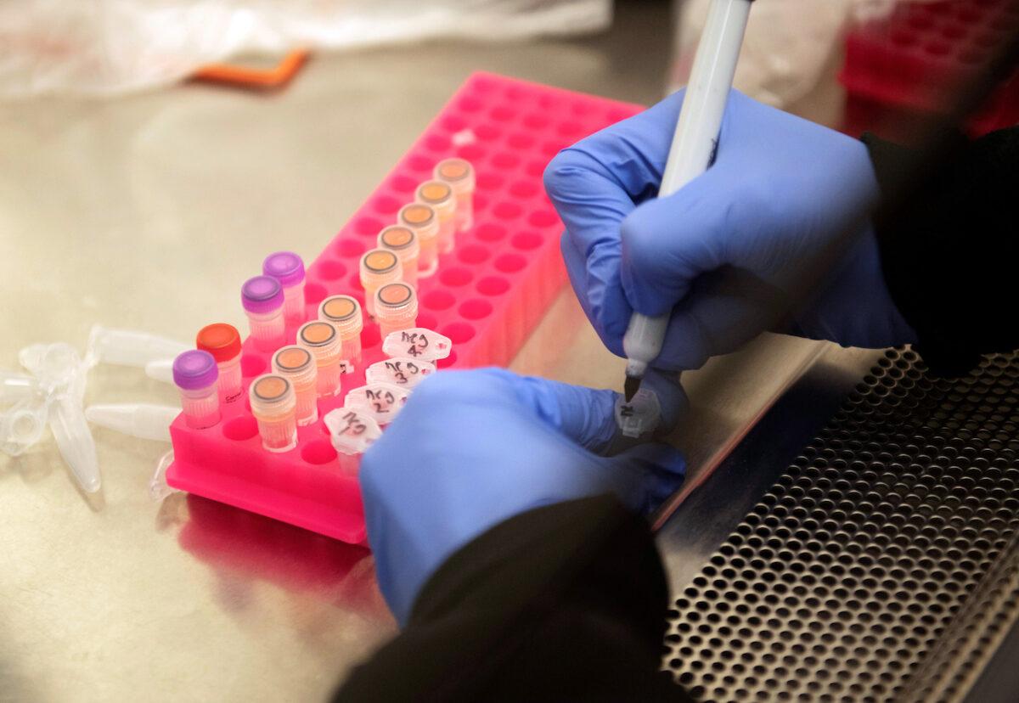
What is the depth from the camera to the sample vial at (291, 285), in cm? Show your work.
Opposite edges: (270, 253), (304, 319)
Actual span parallel to the image plane ≈ 2.3 cm
Apparent span = √((304 - 270)² + (319 - 253)²) = 74 px
Focal length ≈ 1790 px
Depth = focal length × actual span / apparent span = 1790 × 2.3 / 74 = 55.6 cm
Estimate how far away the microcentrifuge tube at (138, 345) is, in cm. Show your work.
Opposite edges: (88, 342), (191, 347)
Actual span parallel to the image plane ≈ 3.3 cm
Apparent span = √((191 - 88)² + (347 - 342)²) = 103 px
Depth = focal length × actual span / apparent span = 1790 × 3.3 / 103 = 57.3 cm
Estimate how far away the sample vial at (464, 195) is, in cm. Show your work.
Opposite edges: (441, 160), (471, 227)
Actual span parallel to the image plane ≈ 2.4 cm
Apparent span = √((471 - 441)² + (227 - 160)²) = 73 px
Depth = focal length × actual span / apparent span = 1790 × 2.4 / 73 = 58.8 cm
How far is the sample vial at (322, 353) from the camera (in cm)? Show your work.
Opposite edges: (308, 321), (338, 394)
Actual span parallel to the image plane ≈ 2.3 cm
Apparent span = √((338 - 308)² + (394 - 321)²) = 79 px
Depth = focal length × actual span / apparent span = 1790 × 2.3 / 79 = 52.1 cm
